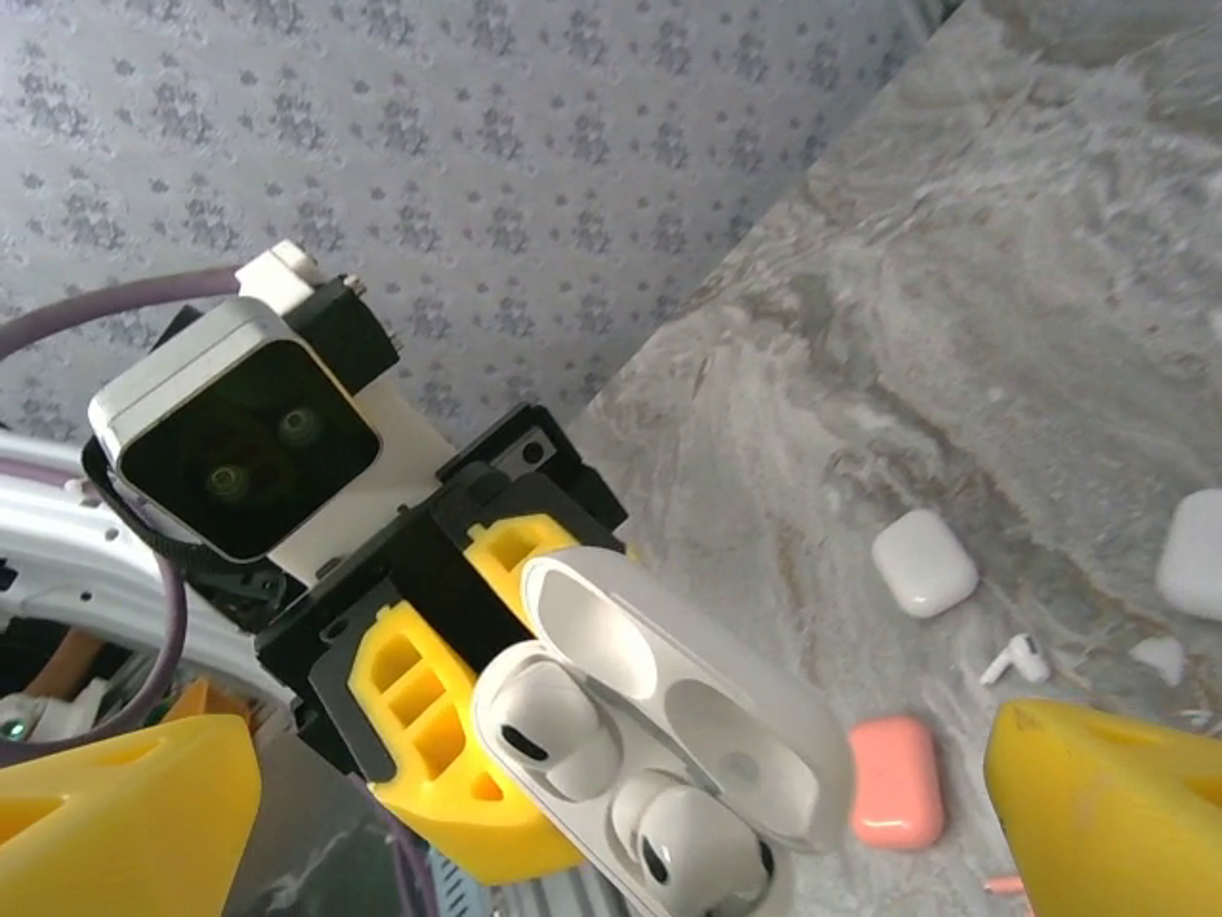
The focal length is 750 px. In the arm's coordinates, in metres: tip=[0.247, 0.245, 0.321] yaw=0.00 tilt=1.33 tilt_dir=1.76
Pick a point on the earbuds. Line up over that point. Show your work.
Earbuds: pixel (541, 732)
Where the gripper would land: (721, 799)
Offset right in the picture ≈ -0.022 m
Offset up in the picture ≈ 0.012 m
Picture right, in the arm's axes = (cos(yaw), sin(yaw)) = (cos(0.00), sin(0.00)) = (1.000, 0.000)
Picture up, in the arm's axes = (-sin(yaw), cos(yaw)) = (0.000, 1.000)
Move = offset right × picture right + offset up × picture up = -0.022 × (1.000, 0.000) + 0.012 × (0.000, 1.000) = (-0.022, 0.012) m
Target = tip + move = (0.247, 0.245) + (-0.022, 0.012) = (0.225, 0.257) m
Distance to move = √((-0.022)² + 0.012²) = 0.025 m
Already lined up (within 0.02 m)? 0.025 ≥ 0.02, so no
